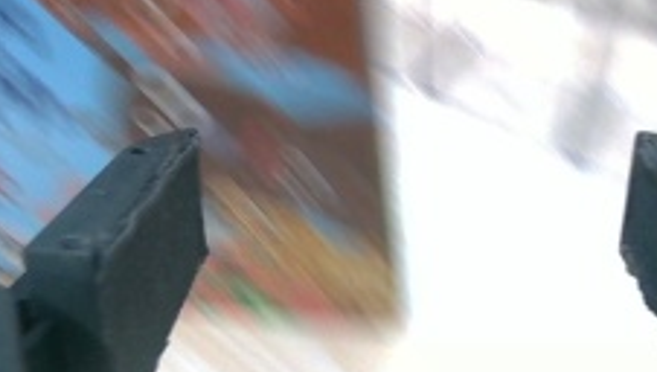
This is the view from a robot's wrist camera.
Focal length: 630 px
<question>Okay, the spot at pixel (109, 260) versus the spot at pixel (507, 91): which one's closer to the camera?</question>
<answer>That would be the spot at pixel (109, 260).</answer>
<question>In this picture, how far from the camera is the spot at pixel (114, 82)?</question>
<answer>The camera is 16.6 cm from the spot at pixel (114, 82).</answer>
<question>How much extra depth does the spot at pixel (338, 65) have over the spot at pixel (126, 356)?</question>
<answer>The spot at pixel (338, 65) sits 7.5 cm further back.</answer>
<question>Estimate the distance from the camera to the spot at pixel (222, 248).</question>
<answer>Approximately 21.6 cm.</answer>
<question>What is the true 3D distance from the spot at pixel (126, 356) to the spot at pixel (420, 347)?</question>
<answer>The distance is about 17.7 cm.</answer>
